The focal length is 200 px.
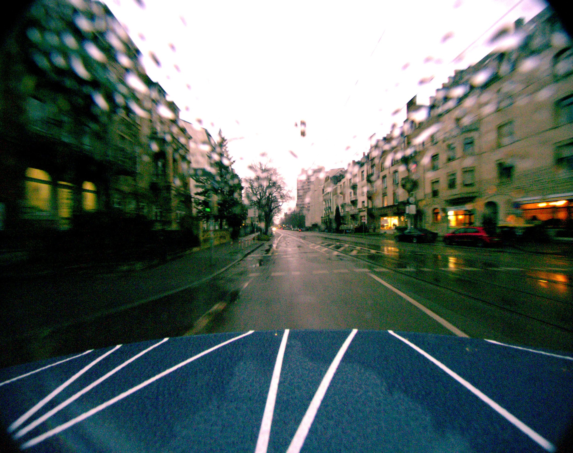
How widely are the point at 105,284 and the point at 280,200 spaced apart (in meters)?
40.0

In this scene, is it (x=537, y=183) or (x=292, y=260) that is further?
(x=537, y=183)

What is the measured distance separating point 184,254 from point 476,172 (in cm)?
2768

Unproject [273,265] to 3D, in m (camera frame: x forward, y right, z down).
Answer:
(9.09, -0.65, 1.65)

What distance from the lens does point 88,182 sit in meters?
12.0

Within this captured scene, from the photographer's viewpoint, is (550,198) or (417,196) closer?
(550,198)

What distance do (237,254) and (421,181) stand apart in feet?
93.1

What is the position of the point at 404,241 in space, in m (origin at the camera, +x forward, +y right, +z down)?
(22.66, 13.14, 1.46)

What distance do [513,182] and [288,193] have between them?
134 feet

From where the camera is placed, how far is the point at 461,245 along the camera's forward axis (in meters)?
16.9

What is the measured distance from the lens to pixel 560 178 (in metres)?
14.7

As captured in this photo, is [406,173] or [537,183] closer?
[537,183]

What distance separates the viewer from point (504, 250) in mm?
13404

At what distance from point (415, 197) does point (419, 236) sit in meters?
13.2

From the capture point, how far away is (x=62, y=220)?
10514 millimetres

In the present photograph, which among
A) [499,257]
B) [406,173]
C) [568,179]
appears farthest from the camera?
[406,173]

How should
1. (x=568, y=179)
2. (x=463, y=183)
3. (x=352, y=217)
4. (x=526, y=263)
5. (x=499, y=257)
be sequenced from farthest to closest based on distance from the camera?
(x=352, y=217)
(x=463, y=183)
(x=568, y=179)
(x=499, y=257)
(x=526, y=263)

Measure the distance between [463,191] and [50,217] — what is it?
107 ft

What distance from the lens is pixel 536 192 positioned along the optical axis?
52.8ft

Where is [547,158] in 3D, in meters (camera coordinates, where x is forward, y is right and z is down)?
(15.45, 19.92, -5.40)

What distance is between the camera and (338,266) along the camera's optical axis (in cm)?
819

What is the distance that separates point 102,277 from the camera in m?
6.71

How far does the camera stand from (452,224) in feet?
77.8
